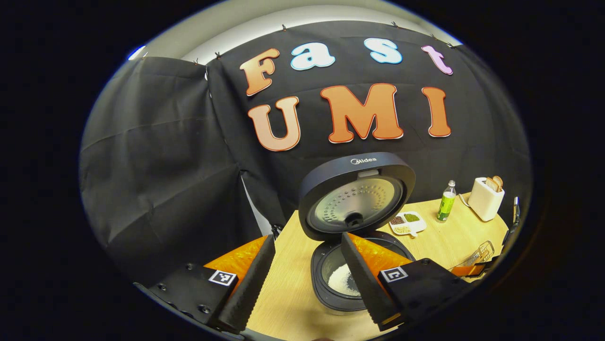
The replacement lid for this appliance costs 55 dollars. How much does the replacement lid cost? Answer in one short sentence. The replacement lid costs 55 dollars.
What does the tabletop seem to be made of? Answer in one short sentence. The tabletop seems to be made of light-coloured wood.
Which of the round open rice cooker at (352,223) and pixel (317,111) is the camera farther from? Pixel (317,111)
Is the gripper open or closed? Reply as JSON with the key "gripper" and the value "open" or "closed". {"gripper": "open"}
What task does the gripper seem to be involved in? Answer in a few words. Using a rice cooker
